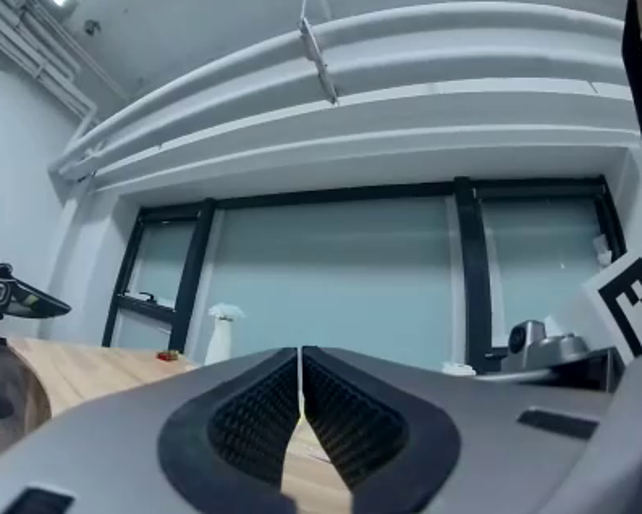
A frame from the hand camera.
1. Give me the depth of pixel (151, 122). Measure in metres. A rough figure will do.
1.4
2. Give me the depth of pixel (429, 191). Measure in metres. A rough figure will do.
1.2
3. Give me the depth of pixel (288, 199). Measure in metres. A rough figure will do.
1.5
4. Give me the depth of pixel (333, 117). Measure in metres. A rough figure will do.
1.1
